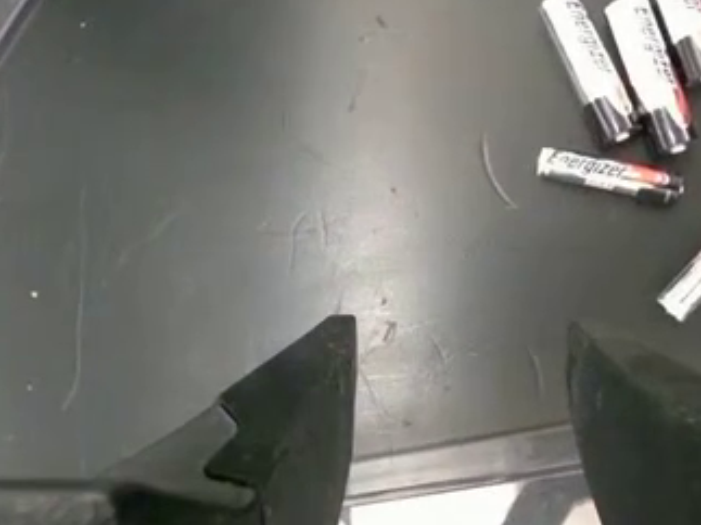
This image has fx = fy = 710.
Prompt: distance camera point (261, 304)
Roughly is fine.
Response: 25cm

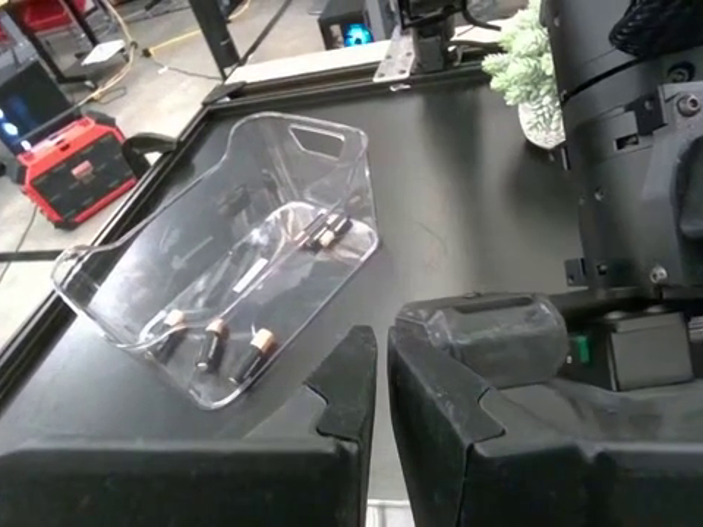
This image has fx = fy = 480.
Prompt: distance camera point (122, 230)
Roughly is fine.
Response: 57cm

